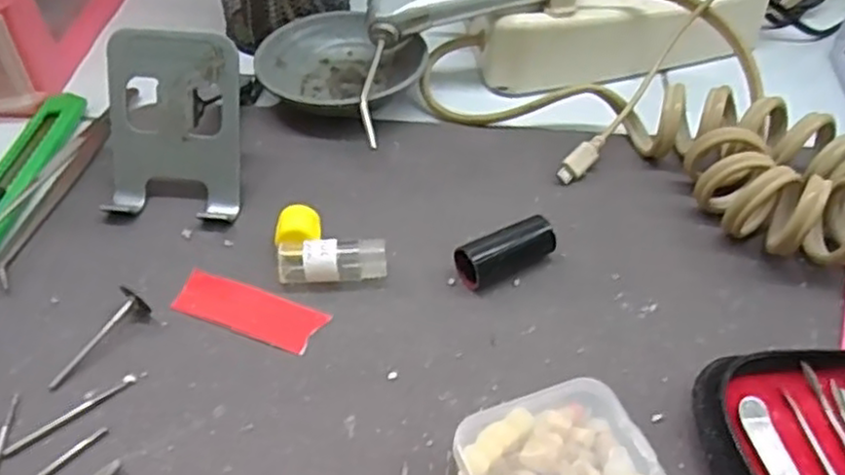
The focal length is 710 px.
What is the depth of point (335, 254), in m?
0.283
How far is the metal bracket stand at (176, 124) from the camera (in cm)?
31.1
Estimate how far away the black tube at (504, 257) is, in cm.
28.8
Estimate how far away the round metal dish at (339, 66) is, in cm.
38.4
